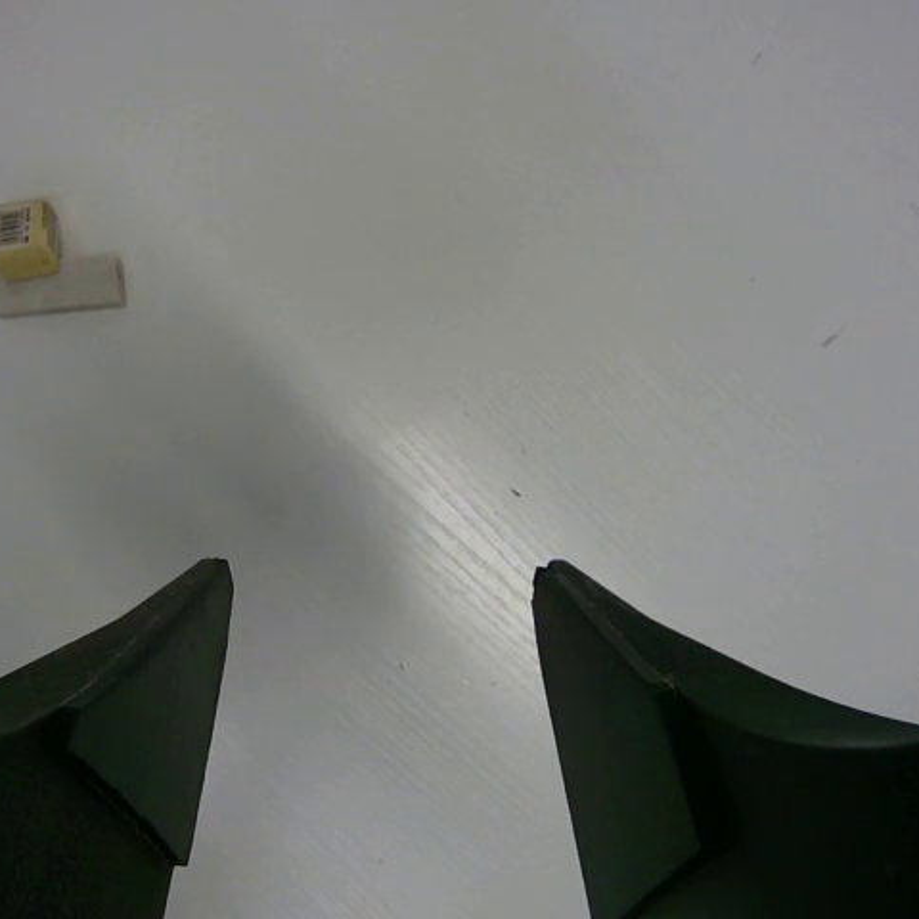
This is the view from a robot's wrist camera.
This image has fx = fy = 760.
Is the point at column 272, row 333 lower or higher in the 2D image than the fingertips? Higher.
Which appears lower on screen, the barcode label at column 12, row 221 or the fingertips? The fingertips.
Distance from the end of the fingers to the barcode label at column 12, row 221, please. About 9.9 inches.
